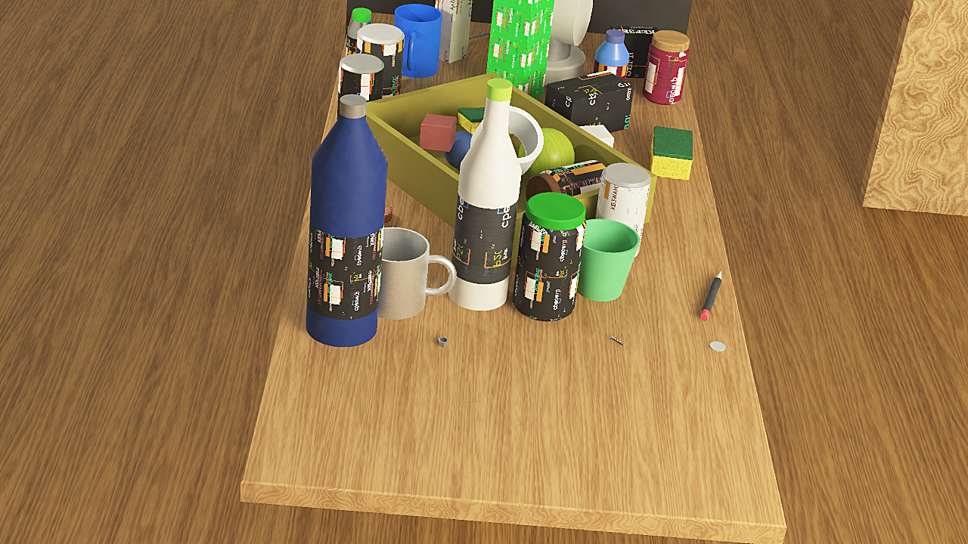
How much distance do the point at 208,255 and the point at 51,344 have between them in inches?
17.84

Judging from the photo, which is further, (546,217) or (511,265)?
(511,265)

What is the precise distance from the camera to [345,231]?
1.81 m

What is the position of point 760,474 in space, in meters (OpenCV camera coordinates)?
(0.311, 0.229, 1.756)

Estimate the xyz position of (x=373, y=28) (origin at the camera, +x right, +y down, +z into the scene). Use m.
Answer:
(-0.174, -0.383, 2.450)

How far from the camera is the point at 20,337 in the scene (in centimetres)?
309.2

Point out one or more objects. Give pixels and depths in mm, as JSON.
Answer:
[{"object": "sponge", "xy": [671, 153], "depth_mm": 2329}, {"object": "marker", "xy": [711, 298], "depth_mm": 2046}]

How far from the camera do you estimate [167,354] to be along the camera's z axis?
10.130 ft

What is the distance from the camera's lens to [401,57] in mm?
2451

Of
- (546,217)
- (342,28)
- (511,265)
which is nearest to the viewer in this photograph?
(546,217)

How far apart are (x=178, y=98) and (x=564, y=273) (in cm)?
233.4

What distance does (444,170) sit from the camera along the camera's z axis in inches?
84.43

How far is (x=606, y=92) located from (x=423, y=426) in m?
0.82

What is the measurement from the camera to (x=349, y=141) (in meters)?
1.77

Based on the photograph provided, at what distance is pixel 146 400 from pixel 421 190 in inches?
39.46

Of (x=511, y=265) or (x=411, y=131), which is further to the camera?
(x=411, y=131)

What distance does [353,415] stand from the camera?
178.0cm

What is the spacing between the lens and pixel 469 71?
2.61 meters
